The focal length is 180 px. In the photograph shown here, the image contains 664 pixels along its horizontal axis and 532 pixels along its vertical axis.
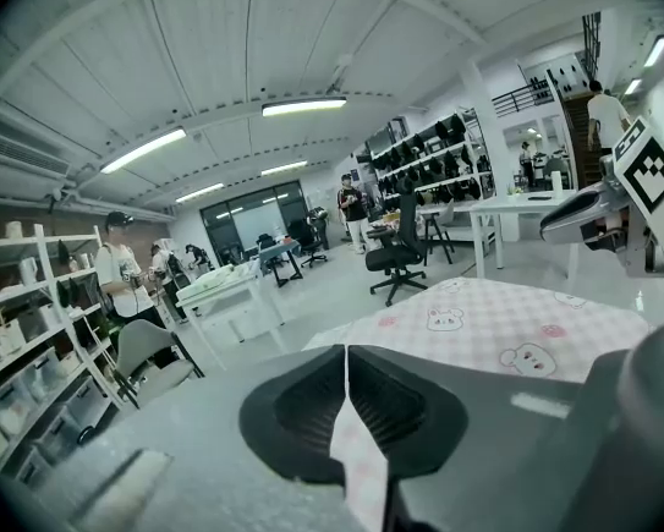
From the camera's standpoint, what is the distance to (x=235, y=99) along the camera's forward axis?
1.609m

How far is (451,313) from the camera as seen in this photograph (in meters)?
0.344

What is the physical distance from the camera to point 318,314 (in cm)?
197.3

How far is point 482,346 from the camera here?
0.238 m

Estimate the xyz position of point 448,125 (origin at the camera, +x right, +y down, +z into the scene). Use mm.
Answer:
(1420, -1744, 1686)

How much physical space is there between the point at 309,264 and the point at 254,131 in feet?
9.053

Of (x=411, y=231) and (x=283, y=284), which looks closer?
(x=411, y=231)

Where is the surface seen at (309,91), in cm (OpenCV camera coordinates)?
(-32.6, -229.4, 186.4)

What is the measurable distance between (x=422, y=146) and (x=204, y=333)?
3.236 meters

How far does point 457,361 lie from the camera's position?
237mm

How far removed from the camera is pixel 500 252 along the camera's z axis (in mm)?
1446

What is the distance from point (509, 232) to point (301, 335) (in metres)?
2.957

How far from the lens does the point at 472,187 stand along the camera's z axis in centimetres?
177.5

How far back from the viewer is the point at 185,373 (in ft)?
2.789

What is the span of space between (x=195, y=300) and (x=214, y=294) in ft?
0.458

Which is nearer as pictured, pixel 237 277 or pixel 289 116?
pixel 237 277

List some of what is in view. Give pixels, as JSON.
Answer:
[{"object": "cloth", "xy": [358, 462]}]

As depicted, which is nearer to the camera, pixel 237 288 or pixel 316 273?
pixel 237 288
